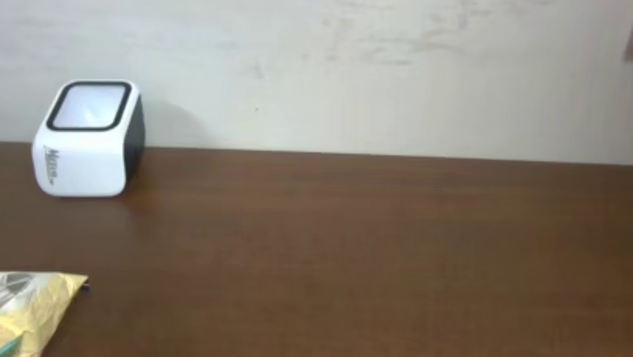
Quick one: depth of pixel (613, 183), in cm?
About 57.4 centimetres.
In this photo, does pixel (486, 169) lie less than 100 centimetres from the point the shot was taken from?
Yep.
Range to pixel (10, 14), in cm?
About 57.3 centimetres.
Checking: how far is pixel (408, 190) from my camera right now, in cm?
About 55.1 centimetres.
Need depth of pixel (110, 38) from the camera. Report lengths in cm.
About 57.7 centimetres.
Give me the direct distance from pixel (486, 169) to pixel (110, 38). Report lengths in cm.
About 45.9 centimetres.
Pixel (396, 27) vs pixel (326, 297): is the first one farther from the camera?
Yep.
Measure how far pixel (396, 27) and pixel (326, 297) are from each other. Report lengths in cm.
About 30.8 centimetres.
